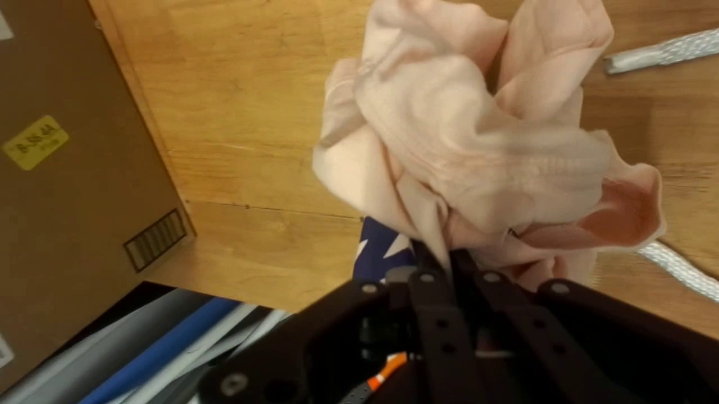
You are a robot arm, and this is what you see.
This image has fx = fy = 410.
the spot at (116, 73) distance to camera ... 41.2 cm
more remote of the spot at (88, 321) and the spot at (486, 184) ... the spot at (88, 321)
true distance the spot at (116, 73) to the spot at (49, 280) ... 20.7 cm
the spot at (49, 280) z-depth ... 35.4 cm
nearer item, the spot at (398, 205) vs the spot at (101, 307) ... the spot at (398, 205)
